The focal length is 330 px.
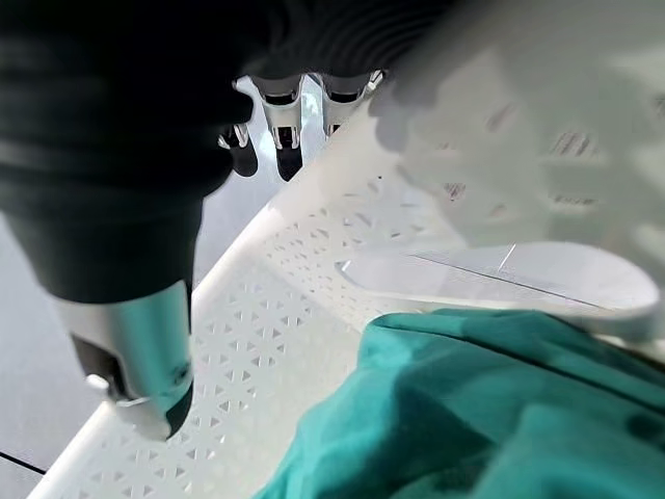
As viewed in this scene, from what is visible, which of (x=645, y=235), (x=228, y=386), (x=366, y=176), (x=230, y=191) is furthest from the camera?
(x=230, y=191)

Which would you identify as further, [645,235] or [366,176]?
[366,176]

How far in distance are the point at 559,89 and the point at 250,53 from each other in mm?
53

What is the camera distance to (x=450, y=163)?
0.080 metres

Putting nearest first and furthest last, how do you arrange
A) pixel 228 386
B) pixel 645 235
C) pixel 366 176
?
pixel 645 235 < pixel 366 176 < pixel 228 386

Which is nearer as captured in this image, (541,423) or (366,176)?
(541,423)

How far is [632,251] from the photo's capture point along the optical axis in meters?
0.072

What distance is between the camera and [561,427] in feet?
0.223

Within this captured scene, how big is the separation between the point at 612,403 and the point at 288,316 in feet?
0.517

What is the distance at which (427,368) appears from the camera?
84 mm

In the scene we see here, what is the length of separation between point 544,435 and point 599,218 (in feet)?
0.154

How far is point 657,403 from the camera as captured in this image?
0.215 feet

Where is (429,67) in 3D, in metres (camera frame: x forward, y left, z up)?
(0.068, -0.023, 0.041)

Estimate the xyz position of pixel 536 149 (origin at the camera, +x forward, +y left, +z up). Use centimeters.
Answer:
(6.6, -4.4, 2.3)

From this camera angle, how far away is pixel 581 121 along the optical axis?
0.190 feet

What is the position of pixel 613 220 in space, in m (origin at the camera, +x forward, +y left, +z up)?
(0.068, -0.062, 0.009)

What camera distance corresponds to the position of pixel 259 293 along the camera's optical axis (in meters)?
0.197

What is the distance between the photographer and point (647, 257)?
0.234ft

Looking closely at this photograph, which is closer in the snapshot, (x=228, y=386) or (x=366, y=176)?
(x=366, y=176)

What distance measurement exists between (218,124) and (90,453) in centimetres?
17.6

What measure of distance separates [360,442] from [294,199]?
0.302 feet

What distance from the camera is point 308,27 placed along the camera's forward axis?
0.063 metres
